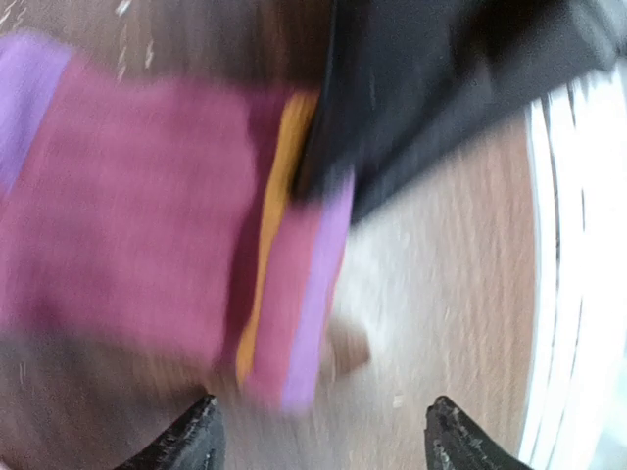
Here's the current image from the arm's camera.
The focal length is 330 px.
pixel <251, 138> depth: 8.9 cm
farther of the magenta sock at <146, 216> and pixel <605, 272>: pixel <605, 272>
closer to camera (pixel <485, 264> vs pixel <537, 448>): pixel <485, 264>
